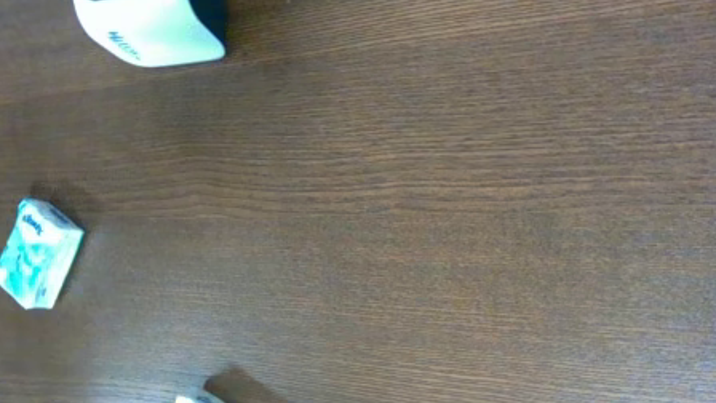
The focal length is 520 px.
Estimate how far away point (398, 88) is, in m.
0.325
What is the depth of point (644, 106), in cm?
27.4
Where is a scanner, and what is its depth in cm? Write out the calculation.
Position in the image: (144, 11)
Edges: (77, 15), (226, 15)
Apparent span = 226 - 77 = 149 px
True span ~ 9.7 cm
Depth = focal length * true span / apparent span = 520 * 9.7 / 149 = 33.9 cm
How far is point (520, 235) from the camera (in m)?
0.298
